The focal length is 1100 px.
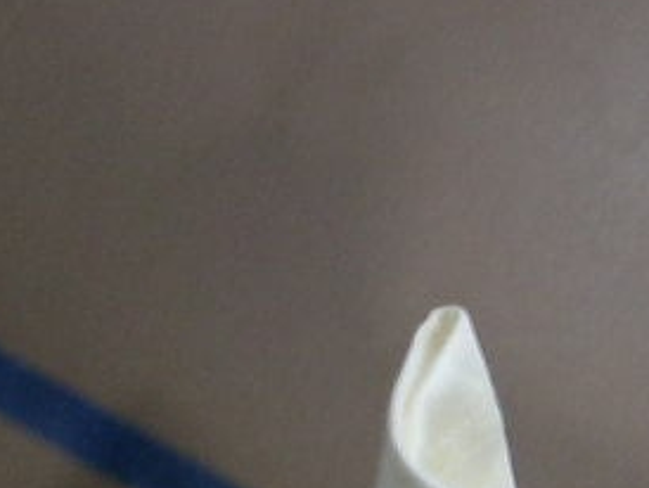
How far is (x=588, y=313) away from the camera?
22.2 cm

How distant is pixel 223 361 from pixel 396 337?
1.33 inches

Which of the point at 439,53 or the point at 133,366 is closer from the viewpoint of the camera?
the point at 133,366

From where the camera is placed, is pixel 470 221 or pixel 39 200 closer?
pixel 39 200

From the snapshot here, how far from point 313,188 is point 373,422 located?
4.6cm

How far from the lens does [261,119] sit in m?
0.209

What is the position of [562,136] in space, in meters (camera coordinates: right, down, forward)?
(0.048, -0.022, 0.224)

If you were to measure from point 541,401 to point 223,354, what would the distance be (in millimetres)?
64

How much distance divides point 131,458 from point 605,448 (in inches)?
3.67

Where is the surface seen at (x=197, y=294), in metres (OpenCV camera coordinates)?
(-0.023, 0.009, 0.203)

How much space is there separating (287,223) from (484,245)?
40 millimetres

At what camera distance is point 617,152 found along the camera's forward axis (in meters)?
0.227

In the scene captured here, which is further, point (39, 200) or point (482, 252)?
point (482, 252)

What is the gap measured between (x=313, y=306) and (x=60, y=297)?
47 mm

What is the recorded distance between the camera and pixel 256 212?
0.207m

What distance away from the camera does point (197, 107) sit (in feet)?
0.678

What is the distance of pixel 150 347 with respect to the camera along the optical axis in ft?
0.654

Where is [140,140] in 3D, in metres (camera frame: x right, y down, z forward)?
(-0.034, -0.019, 0.203)

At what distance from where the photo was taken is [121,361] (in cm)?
19.8

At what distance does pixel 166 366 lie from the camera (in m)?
0.200

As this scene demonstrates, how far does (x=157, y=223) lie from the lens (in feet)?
0.663
